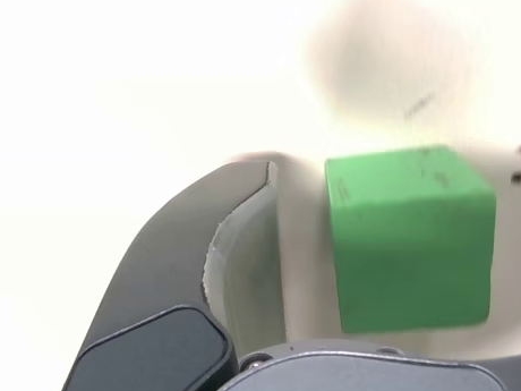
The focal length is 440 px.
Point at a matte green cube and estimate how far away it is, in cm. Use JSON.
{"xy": [410, 211], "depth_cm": 11.1}
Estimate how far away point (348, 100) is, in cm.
13.9
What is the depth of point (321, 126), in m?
0.14
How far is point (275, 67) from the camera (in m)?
0.14
